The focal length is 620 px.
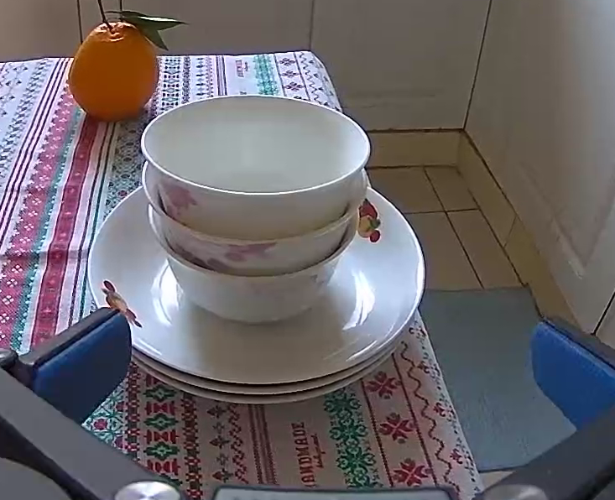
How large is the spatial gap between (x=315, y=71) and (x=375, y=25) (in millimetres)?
677

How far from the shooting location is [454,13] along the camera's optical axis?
1214mm

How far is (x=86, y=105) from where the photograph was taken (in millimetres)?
498

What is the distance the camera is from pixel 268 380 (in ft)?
0.927

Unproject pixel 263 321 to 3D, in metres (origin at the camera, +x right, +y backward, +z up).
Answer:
(-0.023, -0.320, -0.037)

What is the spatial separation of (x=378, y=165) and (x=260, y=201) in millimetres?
1211

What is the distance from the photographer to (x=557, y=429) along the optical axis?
921mm

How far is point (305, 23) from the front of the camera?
1.192 meters

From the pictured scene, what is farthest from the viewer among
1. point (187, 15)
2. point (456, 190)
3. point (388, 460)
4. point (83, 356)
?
point (456, 190)

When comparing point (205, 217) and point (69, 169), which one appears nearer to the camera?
point (205, 217)

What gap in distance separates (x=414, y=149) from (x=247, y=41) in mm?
471

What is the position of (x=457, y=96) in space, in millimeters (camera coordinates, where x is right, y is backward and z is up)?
(338, -1351, 343)

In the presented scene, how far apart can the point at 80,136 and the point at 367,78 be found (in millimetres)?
901

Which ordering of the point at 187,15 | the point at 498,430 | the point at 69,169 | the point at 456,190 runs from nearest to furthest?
the point at 69,169 → the point at 498,430 → the point at 187,15 → the point at 456,190

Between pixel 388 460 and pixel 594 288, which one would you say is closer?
pixel 388 460

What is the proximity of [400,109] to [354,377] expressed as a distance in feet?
3.734

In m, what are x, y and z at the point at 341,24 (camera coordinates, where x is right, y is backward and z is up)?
(0.068, -1.202, 0.451)

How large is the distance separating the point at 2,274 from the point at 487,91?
1138mm

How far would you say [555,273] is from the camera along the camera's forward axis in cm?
104.9

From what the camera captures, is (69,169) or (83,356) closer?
(83,356)

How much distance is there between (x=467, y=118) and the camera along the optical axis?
1.393m

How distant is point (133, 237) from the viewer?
362mm

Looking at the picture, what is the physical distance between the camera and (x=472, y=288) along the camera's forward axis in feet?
3.829
